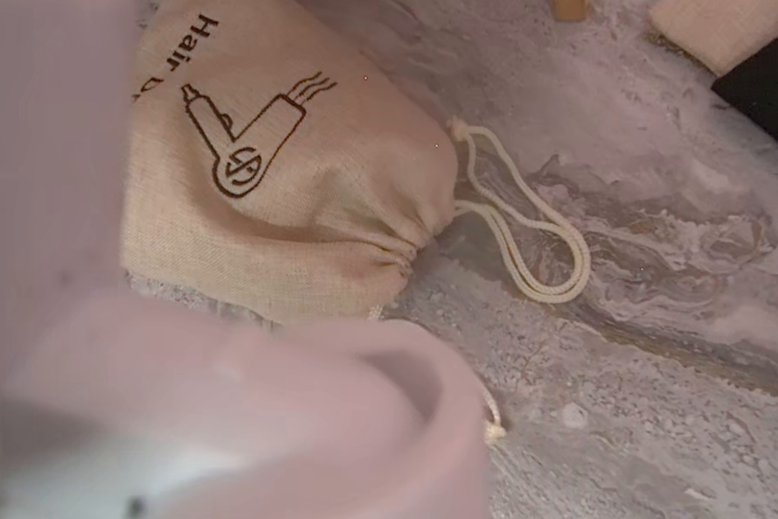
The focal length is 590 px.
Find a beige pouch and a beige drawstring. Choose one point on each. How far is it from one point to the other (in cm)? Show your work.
Beige pouch: pixel (291, 179), depth ≈ 25.7 cm
Beige drawstring: pixel (547, 293), depth ≈ 27.4 cm
Offset across the image ≈ 12.6 cm
Depth offset = 27.4 - 25.7 = 1.7 cm
Straight-line distance = √(offset across the image² + depth offset²) = √(12.6² + 1.7²) = 12.7 cm
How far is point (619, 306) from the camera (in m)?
0.262
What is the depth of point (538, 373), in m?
0.269
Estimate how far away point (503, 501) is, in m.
0.262
